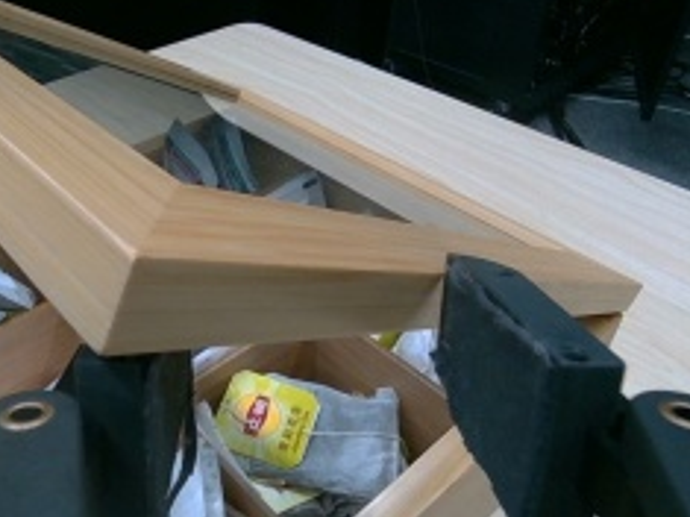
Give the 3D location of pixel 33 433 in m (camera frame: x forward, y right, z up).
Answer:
(0.057, -0.030, -0.017)

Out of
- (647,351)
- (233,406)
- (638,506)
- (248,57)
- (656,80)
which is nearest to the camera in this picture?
(638,506)

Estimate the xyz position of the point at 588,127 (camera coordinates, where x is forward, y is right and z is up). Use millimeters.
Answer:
(1855, 660, 359)

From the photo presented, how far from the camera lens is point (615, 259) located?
397 mm

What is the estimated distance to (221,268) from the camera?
2.76 inches

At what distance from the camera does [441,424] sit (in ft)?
0.716

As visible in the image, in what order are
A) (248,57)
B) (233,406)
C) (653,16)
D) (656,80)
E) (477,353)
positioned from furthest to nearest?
(653,16), (656,80), (248,57), (233,406), (477,353)

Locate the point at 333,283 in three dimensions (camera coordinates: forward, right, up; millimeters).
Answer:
(86, -2, -3)

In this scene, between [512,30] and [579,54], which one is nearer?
[512,30]

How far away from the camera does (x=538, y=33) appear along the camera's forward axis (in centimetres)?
164.8

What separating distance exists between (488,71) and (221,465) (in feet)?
5.639

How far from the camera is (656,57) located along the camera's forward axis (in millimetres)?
1654

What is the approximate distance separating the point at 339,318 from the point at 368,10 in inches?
67.40

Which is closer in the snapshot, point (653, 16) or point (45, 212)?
point (45, 212)

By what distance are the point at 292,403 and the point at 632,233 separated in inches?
11.27

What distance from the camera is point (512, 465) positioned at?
0.253 ft

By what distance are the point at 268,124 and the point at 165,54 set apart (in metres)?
0.335

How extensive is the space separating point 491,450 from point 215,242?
43 mm

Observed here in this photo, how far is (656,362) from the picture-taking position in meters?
0.334

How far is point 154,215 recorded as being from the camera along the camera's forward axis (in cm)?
7.3

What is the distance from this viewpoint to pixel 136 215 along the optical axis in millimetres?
70

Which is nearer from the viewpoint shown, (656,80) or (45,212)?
(45,212)

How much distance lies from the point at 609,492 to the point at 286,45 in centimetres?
61.6
